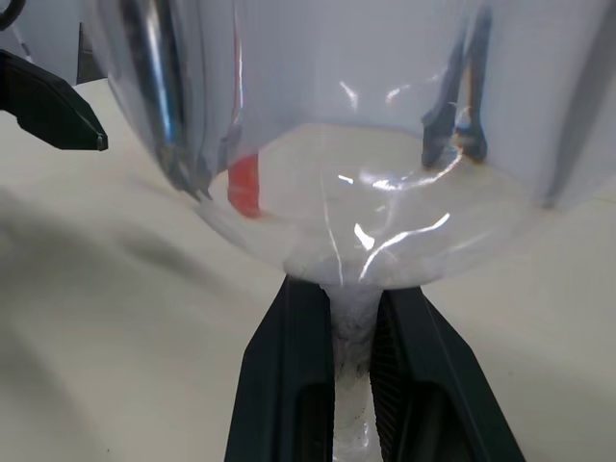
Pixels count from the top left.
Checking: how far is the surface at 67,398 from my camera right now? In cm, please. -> 16.2 cm
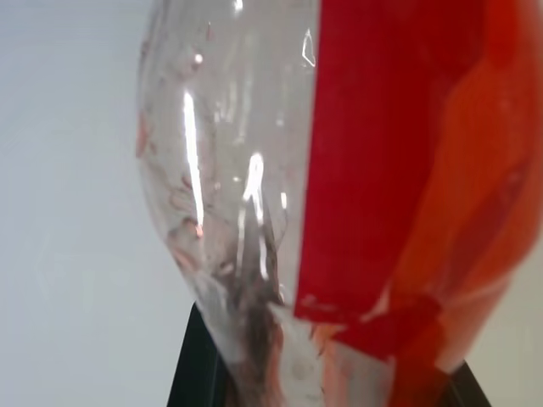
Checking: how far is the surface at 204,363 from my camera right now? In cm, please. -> 6.4 cm
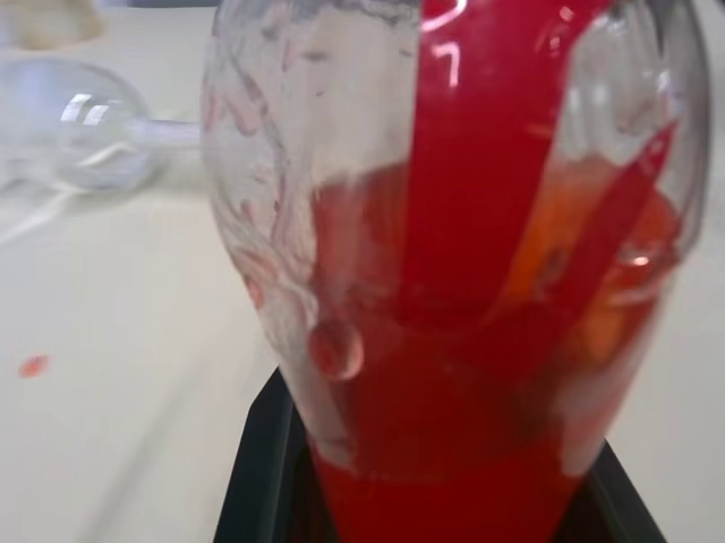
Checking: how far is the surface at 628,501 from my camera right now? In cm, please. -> 6.2 cm
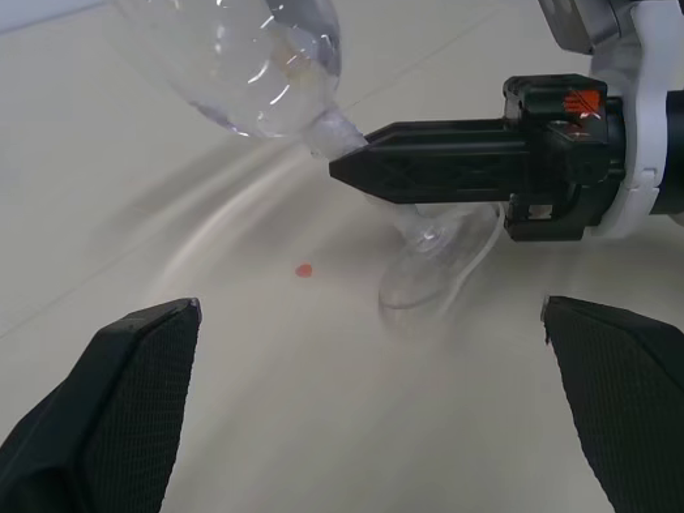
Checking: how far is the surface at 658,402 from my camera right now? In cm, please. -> 7.0 cm
